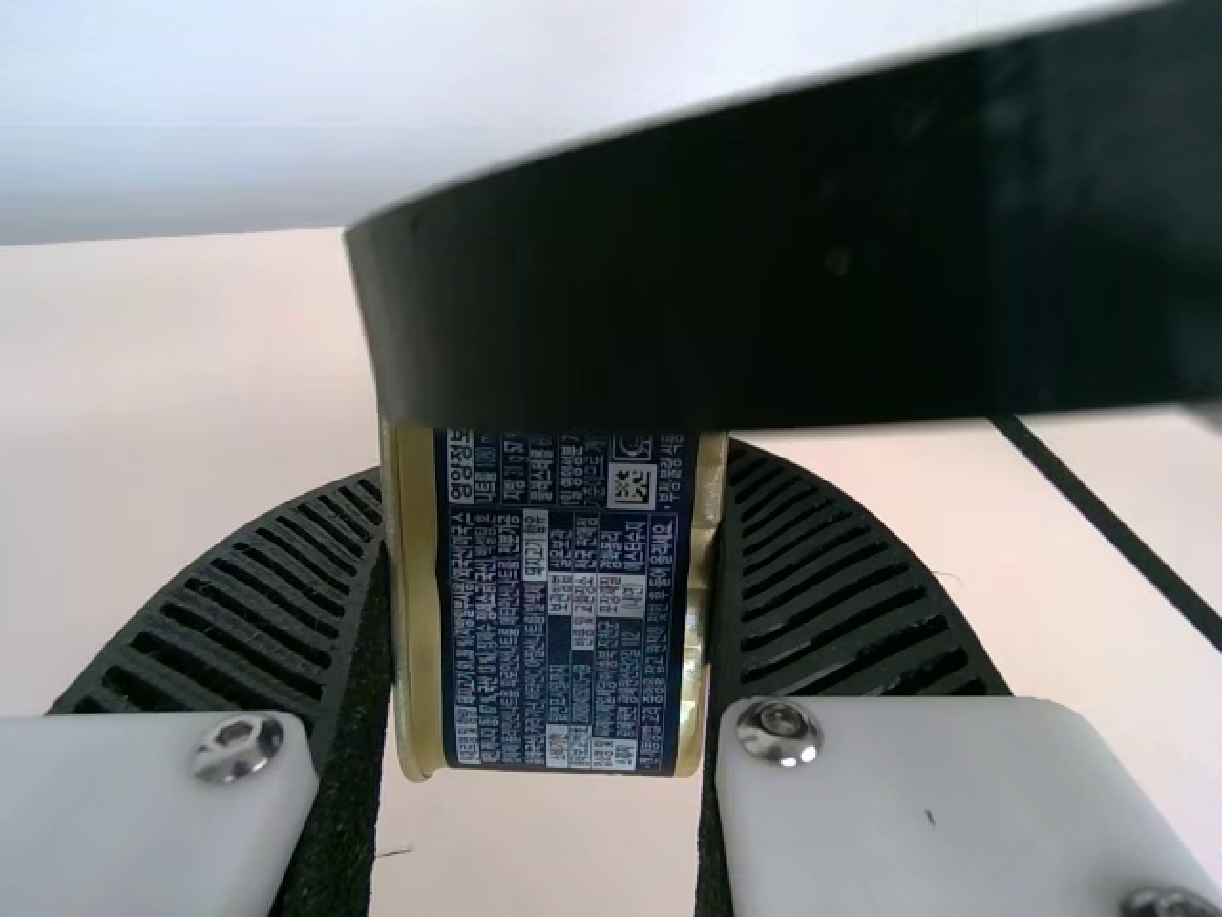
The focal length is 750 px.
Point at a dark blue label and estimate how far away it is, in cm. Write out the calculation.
Location: (566, 526)
Opposite edges: (442, 599), (685, 604)
Apparent span = √((685 - 442)² + (604 - 599)²) = 243 px
True span ≈ 3.5 cm
Distance = focal length × true span / apparent span = 750 × 3.5 / 243 = 10.8 cm
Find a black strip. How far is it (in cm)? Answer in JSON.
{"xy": [1024, 440], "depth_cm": 46.4}
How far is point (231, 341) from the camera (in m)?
0.337
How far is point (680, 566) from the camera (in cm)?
10.7
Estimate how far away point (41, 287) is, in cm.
32.9
